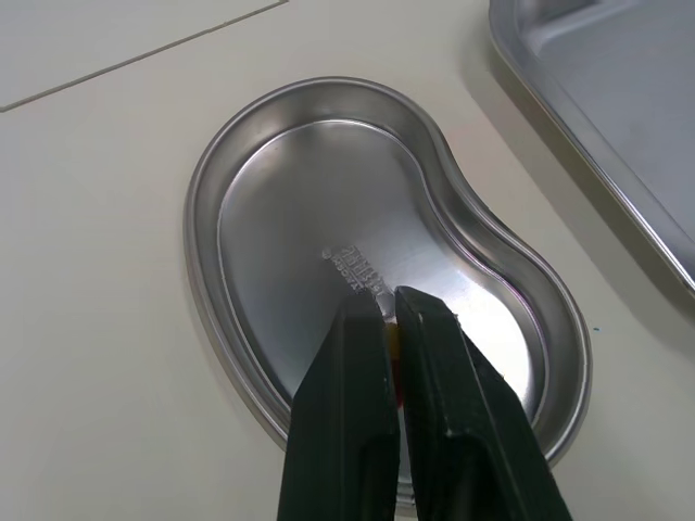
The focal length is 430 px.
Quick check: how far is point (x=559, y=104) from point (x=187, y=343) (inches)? About 7.1 inches
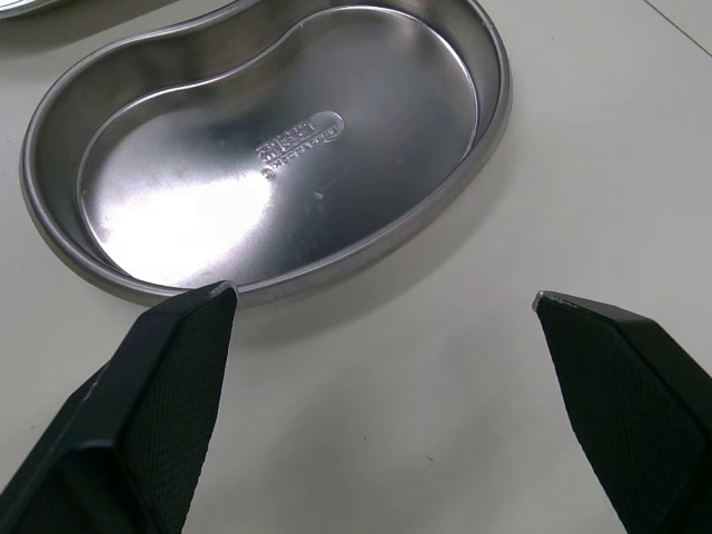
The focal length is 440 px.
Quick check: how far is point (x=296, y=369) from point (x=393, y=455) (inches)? About 1.5 inches
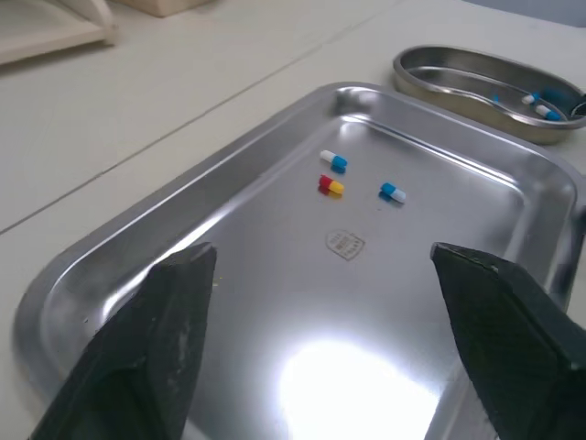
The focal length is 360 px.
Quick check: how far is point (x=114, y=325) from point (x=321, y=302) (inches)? About 5.6 inches
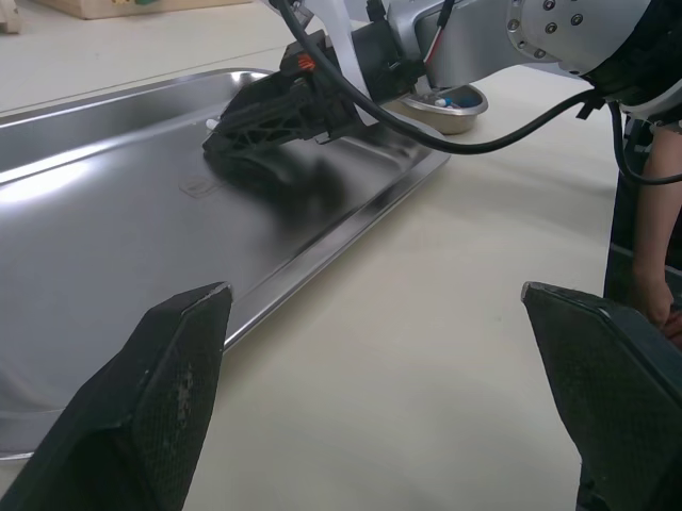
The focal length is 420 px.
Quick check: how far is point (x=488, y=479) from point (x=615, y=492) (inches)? About 3.1 inches
